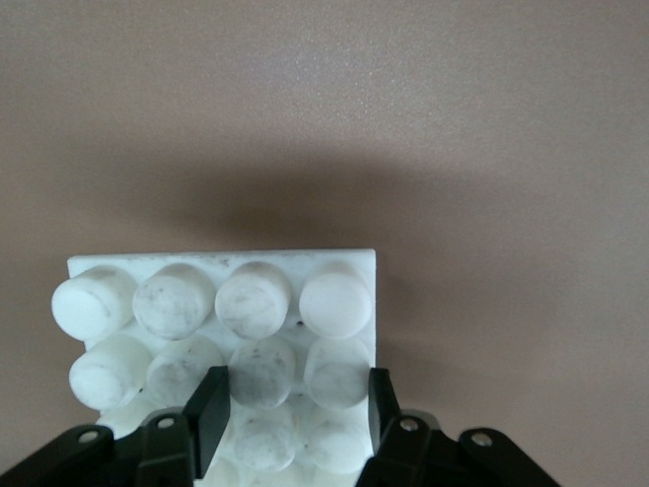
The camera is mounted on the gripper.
The distance between the lens and the point at <239, 29> is 14.1 cm.
In camera coordinates, the point at <545, 405> has a depth of 17.9 cm.
The point at <30, 82> lies at roughly 14.7 cm from the camera.
